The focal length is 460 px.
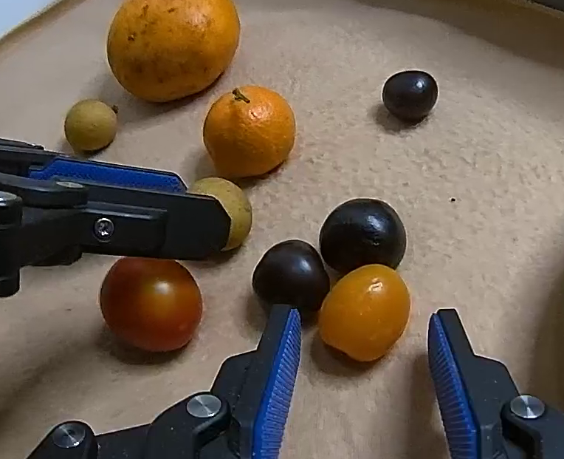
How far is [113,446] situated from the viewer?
0.077 m

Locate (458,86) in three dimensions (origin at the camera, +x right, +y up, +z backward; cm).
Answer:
(8.0, 6.7, -19.2)

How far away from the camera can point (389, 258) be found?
0.135 meters

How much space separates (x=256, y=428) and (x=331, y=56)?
192 mm

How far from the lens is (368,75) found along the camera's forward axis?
0.208 metres

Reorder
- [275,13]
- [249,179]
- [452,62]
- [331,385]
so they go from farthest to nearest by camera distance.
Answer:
[275,13] > [452,62] > [249,179] > [331,385]

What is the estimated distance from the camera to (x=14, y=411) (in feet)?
0.444

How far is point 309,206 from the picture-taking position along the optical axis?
0.168 meters

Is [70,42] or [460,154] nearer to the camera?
[460,154]

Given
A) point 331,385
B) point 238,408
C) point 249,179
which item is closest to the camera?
point 238,408

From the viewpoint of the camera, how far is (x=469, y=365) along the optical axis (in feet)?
0.293

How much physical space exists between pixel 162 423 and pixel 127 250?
50mm

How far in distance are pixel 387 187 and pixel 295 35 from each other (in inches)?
4.83

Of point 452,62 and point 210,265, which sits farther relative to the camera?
point 452,62

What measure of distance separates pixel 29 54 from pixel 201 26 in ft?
0.672

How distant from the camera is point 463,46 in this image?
20.8cm

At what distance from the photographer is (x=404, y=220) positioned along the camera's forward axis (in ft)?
0.512

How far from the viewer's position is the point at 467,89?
0.190m

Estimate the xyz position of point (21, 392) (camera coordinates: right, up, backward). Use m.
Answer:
(-0.098, -0.060, -0.140)

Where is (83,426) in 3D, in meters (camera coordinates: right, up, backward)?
(-0.039, -0.037, -0.075)

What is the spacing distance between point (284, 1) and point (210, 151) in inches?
5.74

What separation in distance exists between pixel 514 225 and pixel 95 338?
153 mm

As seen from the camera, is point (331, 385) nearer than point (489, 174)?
Yes
